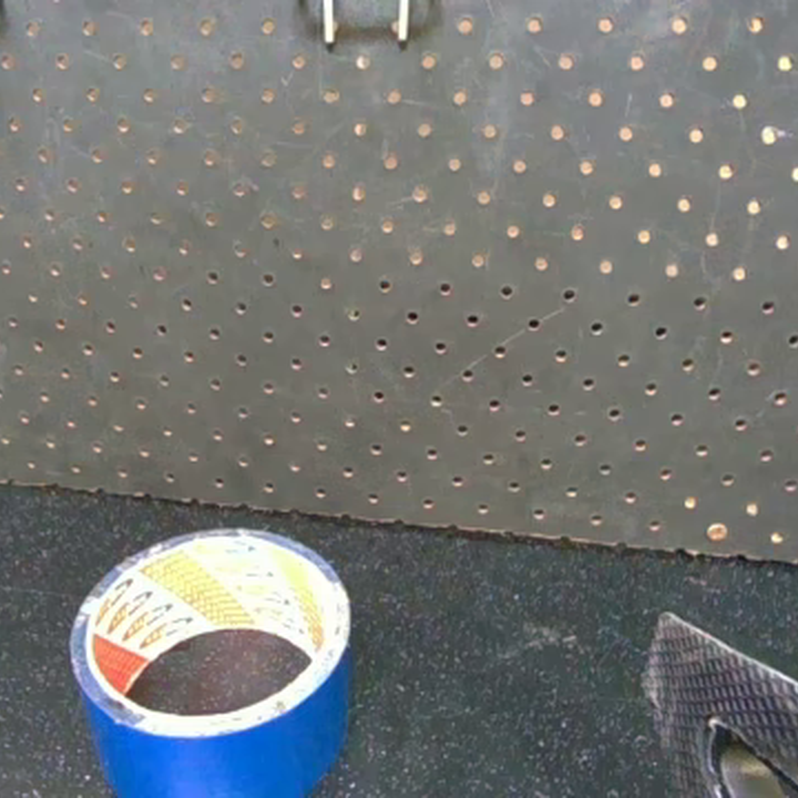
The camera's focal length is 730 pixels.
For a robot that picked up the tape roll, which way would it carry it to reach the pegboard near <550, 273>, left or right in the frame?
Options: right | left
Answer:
right
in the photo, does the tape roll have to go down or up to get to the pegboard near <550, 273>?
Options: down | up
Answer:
up
